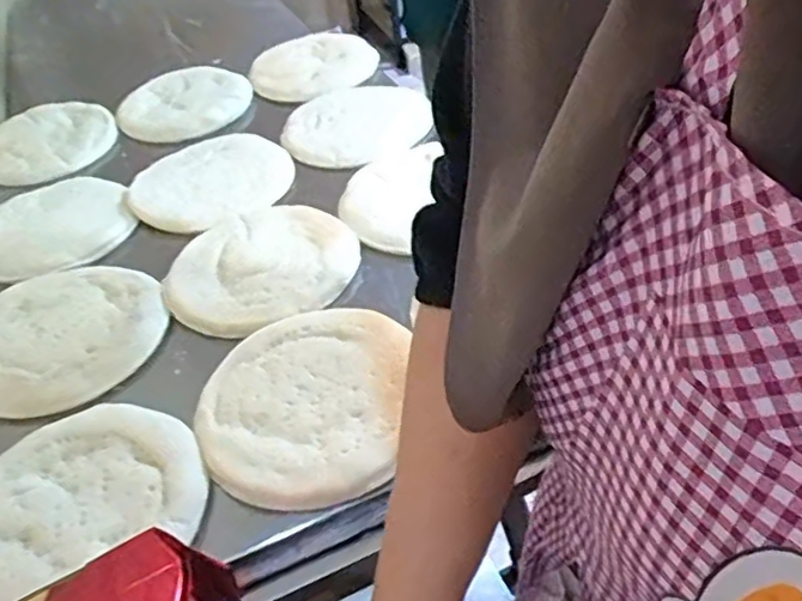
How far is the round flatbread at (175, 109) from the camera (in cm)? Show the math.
Edge pixels: (116, 121), (252, 87)
Physical size ≈ 21.6 cm
Apparent size = √((252 - 116)² + (121 - 87)²) = 140 px
Focal length ≈ 700 px
Depth = focal length · physical size / apparent size = 700 · 21.6 / 140 = 108.0 cm
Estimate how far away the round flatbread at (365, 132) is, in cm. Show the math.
Edge pixels: (280, 141), (431, 113)
Physical size ≈ 21.1 cm
Apparent size = √((431 - 280)² + (141 - 113)²) = 154 px
Depth = focal length · physical size / apparent size = 700 · 21.1 / 154 = 95.9 cm
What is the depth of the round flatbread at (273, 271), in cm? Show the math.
Edge pixels: (165, 304), (355, 233)
Physical size ≈ 21.5 cm
Apparent size = √((355 - 165)² + (304 - 233)²) = 203 px
Depth = focal length · physical size / apparent size = 700 · 21.5 / 203 = 74.1 cm
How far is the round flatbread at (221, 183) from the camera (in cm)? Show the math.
Edge pixels: (134, 213), (290, 154)
Physical size ≈ 21.5 cm
Apparent size = √((290 - 134)² + (213 - 154)²) = 167 px
Depth = focal length · physical size / apparent size = 700 · 21.5 / 167 = 90.1 cm
